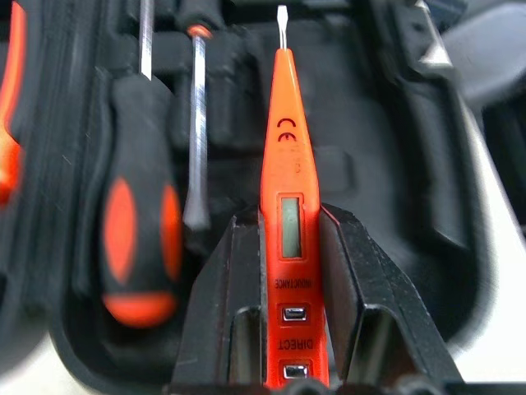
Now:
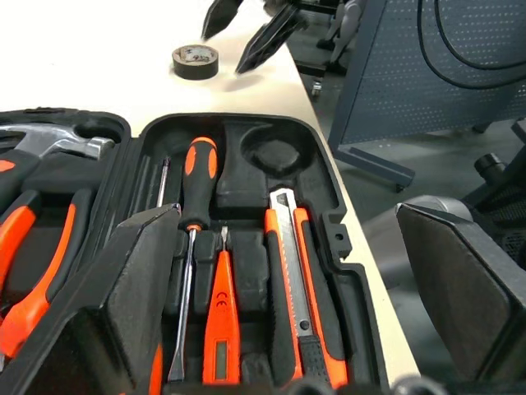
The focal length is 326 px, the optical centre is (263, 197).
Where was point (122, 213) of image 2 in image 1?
[91, 12]
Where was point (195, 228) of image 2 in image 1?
[199, 31]
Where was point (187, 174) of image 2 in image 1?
out of view
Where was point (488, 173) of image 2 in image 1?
out of view
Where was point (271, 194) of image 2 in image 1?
out of view
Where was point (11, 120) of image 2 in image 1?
out of view
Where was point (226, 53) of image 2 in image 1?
out of view
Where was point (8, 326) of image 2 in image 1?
out of view
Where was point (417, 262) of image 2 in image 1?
on the gripper
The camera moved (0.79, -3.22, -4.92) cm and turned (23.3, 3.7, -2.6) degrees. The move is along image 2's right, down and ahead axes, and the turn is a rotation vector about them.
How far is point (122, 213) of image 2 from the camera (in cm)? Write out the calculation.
Match in image 1: (91, 12)
Lens distortion: small
Corrected for the turn = (91, 12) rotated by (-23.3, -3.7, 2.6) degrees = (93, 151)
Parallax in y = 151 - 213 = -62 px
Pixels from centre = 151 - 197 = -46 px
Depth = (focal length * move down - pixels from centre * move ahead) / parallax = (326 * (-3.22) - (-46) * (-4.92)) / (-62) = (-1049.72 - 226.32) / (-62) = -1276.04 / (-62) = 20.6 cm
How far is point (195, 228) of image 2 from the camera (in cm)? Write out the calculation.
Match in image 1: (199, 31)
Lens distortion: small
Corrected for the turn = (199, 31) rotated by (-23.3, -3.7, 2.6) degrees = (189, 172)
Parallax in y = 172 - 228 = -56 px
Pixels from centre = 172 - 197 = -25 px
Depth = (focal length * move down - pixels from centre * move ahead) / parallax = (326 * (-3.22) - (-25) * (-4.92)) / (-56) = (-1049.72 - 123) / (-56) = -1172.72 / (-56) = 20.9 cm
